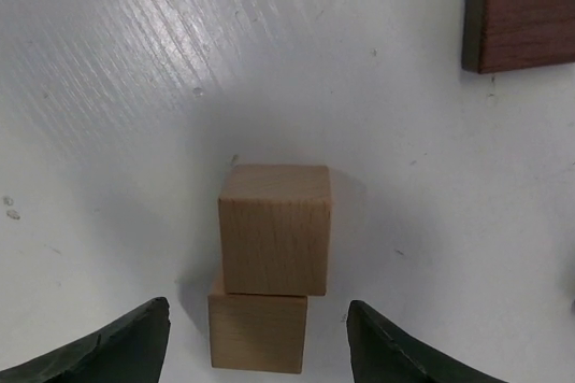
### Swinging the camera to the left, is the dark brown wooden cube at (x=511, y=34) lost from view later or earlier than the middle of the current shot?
earlier

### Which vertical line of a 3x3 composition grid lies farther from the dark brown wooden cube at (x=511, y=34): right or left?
left

